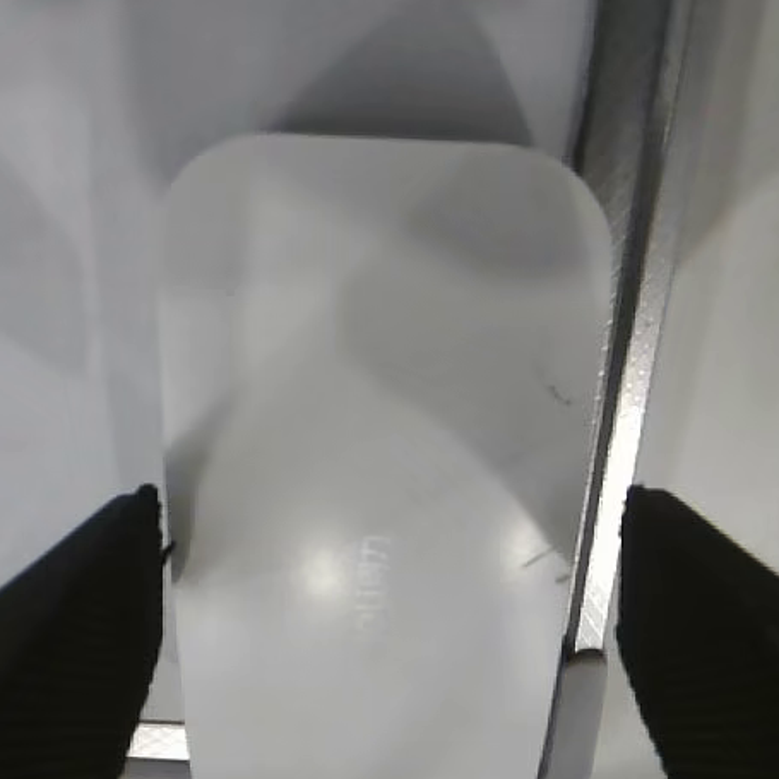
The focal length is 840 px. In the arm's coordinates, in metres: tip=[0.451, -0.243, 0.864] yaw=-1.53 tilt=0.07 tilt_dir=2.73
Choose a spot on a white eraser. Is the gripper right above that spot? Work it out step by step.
White eraser: pixel (382, 473)
Spot straight below the gripper: (386, 524)
Offset right in the picture ~ -0.001 m
Offset up in the picture ~ 0.008 m
Picture right, in the arm's axes = (cos(yaw), sin(yaw)) = (cos(-1.53), sin(-1.53)) = (0.041, -0.999)
Picture up, in the arm's axes = (-sin(yaw), cos(yaw)) = (0.999, 0.041)
Move = offset right * picture right + offset up * picture up = -0.001 * (0.041, -0.999) + 0.008 * (0.999, 0.041) = (0.008, 0.001) m
Target = tip + move = (0.451, -0.243) + (0.008, 0.001) = (0.459, -0.242) m
Distance to move = sqrt(0.008**2 + 0.001**2) = 0.008 m
Lined up (within 0.02 m)? 0.008 < 0.02, so yes
